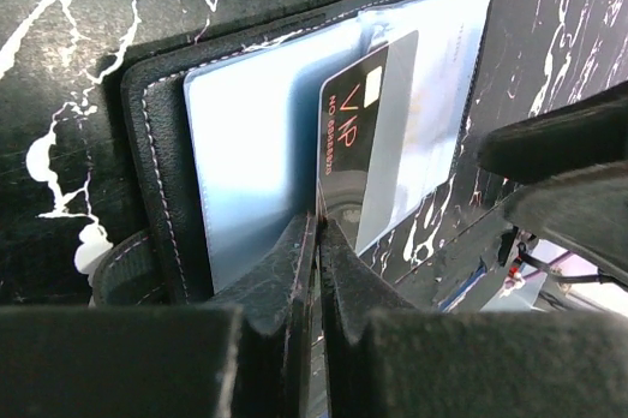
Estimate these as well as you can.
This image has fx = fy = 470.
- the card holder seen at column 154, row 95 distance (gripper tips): 7.1 centimeters
